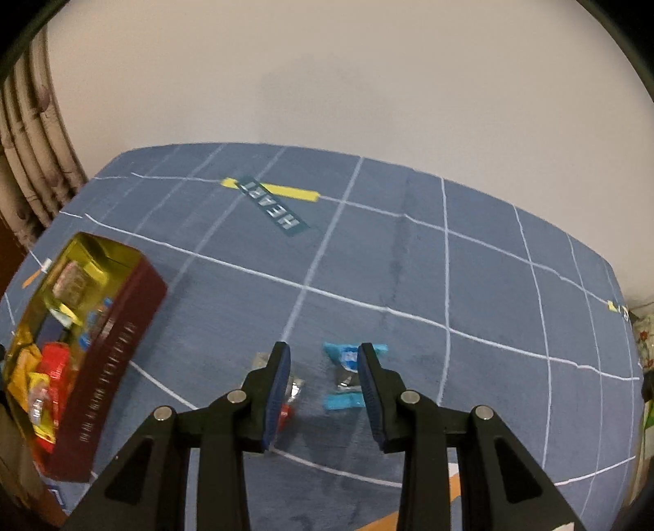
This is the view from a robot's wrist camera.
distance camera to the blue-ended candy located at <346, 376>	6.5 in
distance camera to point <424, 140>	11.4 in
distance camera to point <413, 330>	7.3 in
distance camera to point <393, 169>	12.8 in
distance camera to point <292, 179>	12.1 in
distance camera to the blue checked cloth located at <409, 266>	8.8 in
